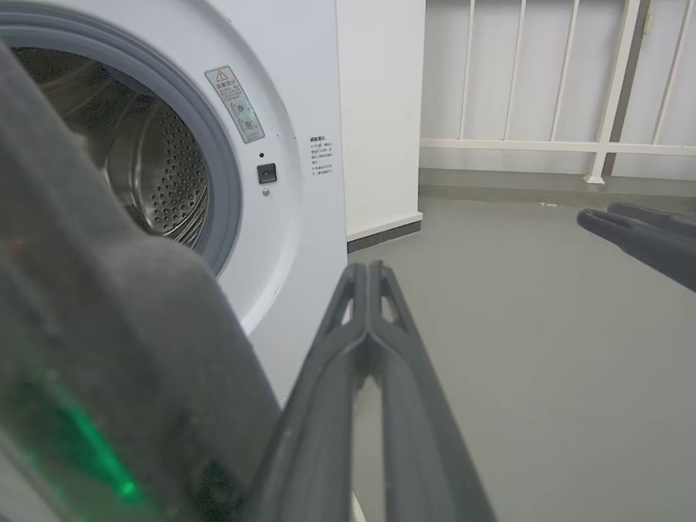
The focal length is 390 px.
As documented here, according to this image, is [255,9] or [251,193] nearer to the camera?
[255,9]

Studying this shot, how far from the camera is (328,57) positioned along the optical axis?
0.424 metres

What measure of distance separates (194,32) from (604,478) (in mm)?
820

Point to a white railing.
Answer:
(616, 79)

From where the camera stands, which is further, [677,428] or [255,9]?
[677,428]

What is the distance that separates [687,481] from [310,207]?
0.726 m

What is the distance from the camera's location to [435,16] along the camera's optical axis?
1.242 m

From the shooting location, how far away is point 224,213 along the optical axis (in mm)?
473

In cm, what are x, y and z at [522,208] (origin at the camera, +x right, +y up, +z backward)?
(67.7, 20.4, -147.2)

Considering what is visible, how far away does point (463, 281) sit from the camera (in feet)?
3.575

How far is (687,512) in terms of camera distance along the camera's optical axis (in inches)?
20.99

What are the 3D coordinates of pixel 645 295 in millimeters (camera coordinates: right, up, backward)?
(800, -93, -987)

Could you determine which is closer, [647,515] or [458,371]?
[647,515]

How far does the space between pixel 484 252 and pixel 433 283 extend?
0.854 ft

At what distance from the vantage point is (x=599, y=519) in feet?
1.772

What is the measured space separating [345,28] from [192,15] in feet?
2.414

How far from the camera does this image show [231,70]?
402mm

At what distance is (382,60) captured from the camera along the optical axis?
108.6 cm
